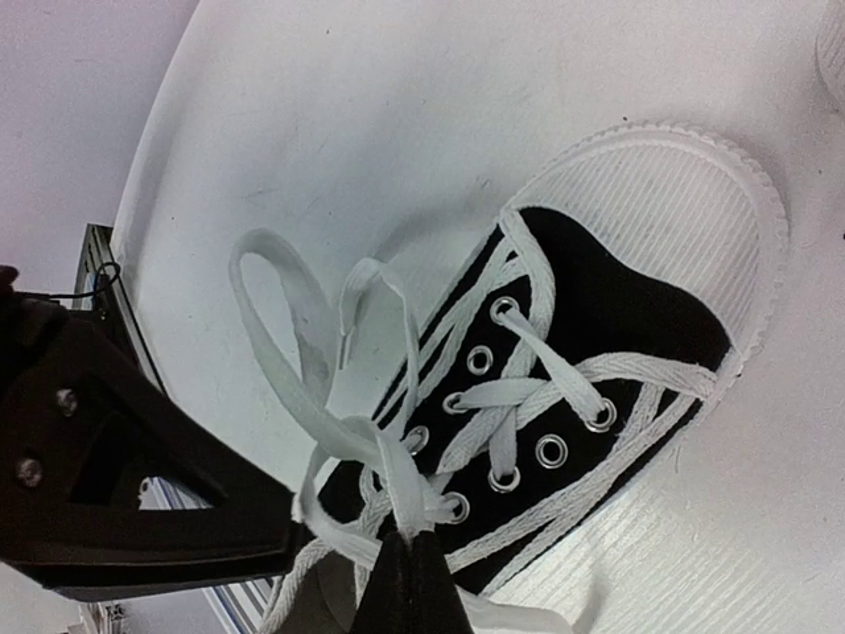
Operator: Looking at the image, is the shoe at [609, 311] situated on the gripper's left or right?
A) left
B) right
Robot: B) right
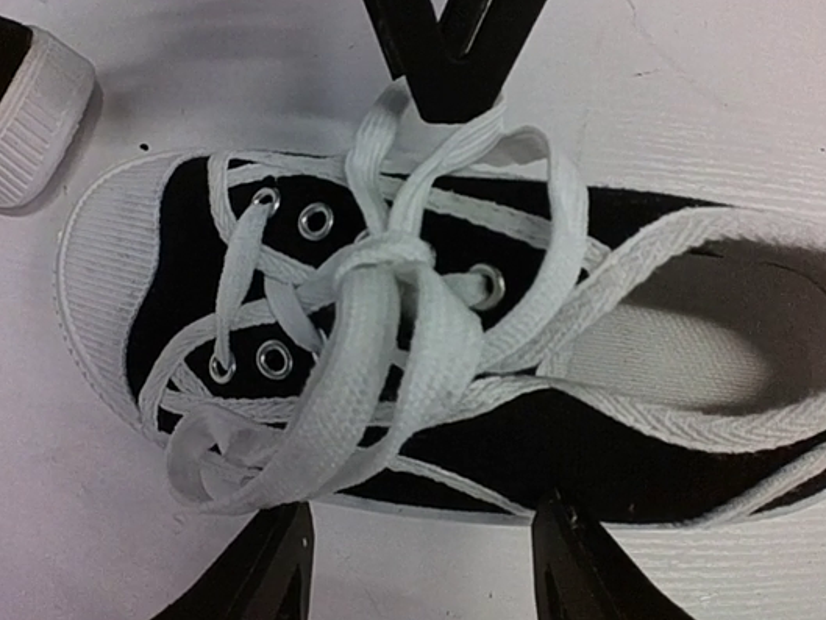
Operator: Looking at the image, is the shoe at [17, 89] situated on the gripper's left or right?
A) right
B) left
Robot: B) left
